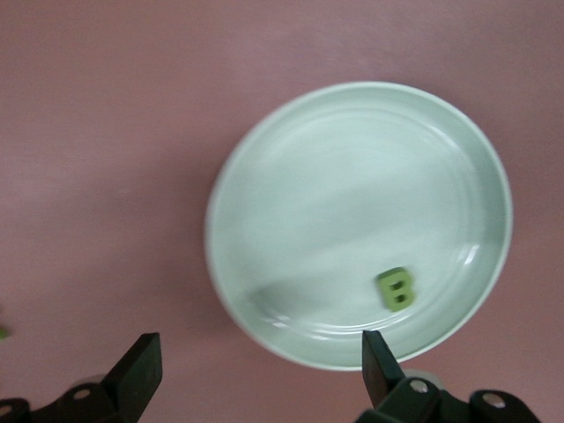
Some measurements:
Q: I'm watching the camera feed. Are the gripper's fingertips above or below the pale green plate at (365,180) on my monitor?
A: Below
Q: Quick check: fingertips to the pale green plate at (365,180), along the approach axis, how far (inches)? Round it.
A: 3 inches
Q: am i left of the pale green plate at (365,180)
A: Yes
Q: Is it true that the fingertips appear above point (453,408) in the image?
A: Yes
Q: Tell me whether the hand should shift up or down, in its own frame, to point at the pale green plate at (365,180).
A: Up
